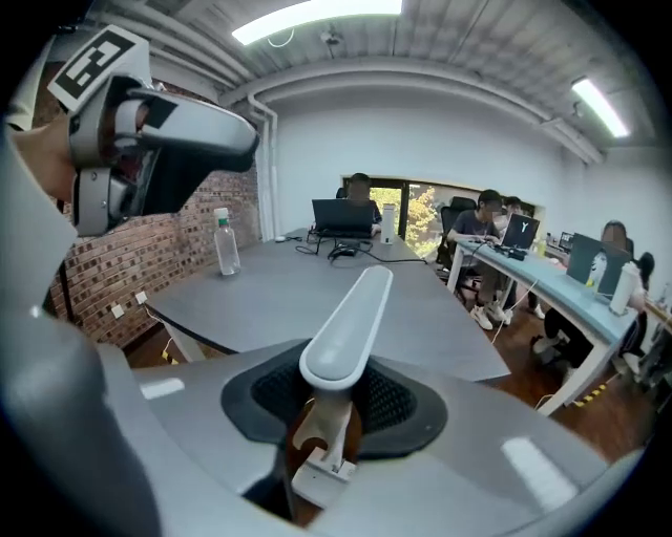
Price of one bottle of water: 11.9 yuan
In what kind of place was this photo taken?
An indoor office or workspace
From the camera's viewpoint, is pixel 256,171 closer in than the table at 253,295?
No.
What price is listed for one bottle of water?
11.9 yuan
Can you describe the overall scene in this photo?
A wide fisheye view shows an office-like room with a brick wall on the left, a white wall at the back and bright ceiling lights. Several people sit at desks with laptops, and a clear bottle stands on the grey table nearby. Parts of a gripper or similar device fill the left side and the foreground.
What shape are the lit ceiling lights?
Long and rectangular
